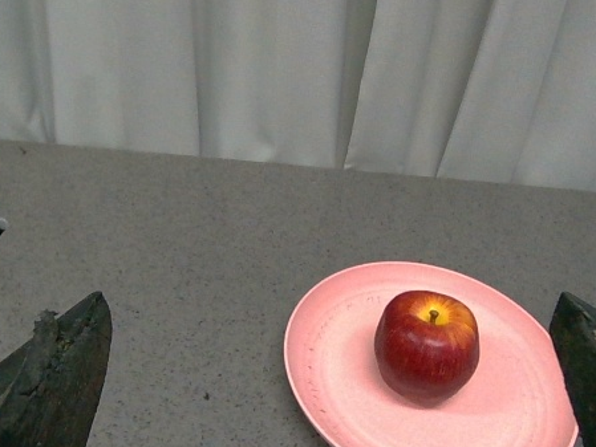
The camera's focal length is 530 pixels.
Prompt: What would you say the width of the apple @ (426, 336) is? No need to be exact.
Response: 0.07 m wide.

